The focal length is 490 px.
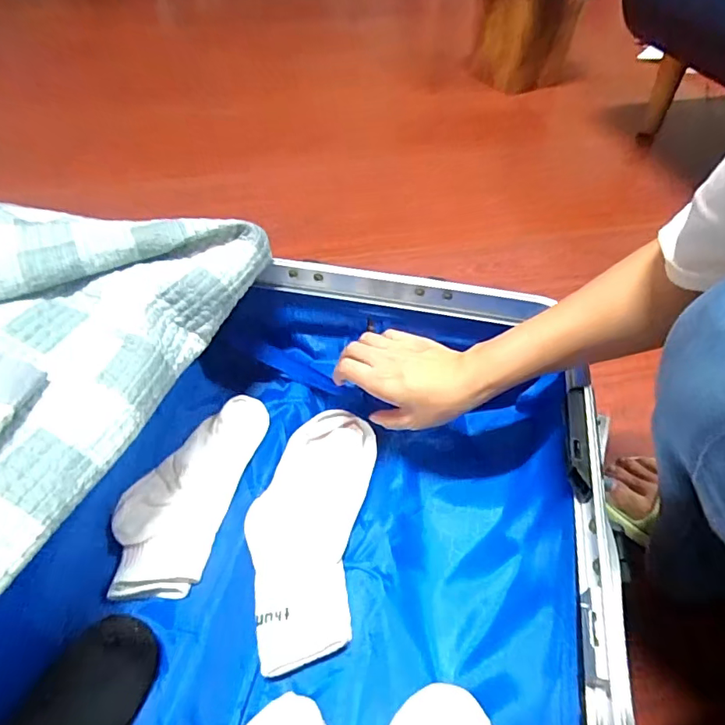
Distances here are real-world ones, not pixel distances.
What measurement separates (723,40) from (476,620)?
107.8cm

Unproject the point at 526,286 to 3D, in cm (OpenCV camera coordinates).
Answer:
(26.3, -12.2, 78.6)

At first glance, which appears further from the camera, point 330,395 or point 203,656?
point 330,395

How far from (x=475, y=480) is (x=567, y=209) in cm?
63.8

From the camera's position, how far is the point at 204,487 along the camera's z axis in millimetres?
511

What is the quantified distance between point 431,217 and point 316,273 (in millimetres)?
420

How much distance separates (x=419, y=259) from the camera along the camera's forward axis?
81.7cm

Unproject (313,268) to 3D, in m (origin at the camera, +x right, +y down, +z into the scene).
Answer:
(-0.052, -0.100, 0.524)

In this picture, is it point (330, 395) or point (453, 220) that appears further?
point (453, 220)

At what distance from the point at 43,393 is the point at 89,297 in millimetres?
109

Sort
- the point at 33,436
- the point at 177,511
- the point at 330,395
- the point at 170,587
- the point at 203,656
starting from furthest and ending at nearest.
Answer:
the point at 330,395, the point at 177,511, the point at 170,587, the point at 203,656, the point at 33,436

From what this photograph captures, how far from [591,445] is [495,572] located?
0.495 ft

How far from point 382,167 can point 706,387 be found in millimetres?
814

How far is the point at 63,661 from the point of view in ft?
1.305

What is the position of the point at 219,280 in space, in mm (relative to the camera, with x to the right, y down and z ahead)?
(-139, -80, 475)

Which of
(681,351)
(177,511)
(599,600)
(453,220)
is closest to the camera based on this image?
(681,351)

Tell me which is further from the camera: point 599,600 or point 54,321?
point 54,321

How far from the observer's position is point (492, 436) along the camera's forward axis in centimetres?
52.8

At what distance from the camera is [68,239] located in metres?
0.459

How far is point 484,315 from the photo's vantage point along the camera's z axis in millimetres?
508

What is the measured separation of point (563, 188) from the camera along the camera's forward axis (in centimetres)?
96.0

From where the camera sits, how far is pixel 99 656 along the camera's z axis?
405mm

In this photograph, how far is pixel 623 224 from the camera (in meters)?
0.895
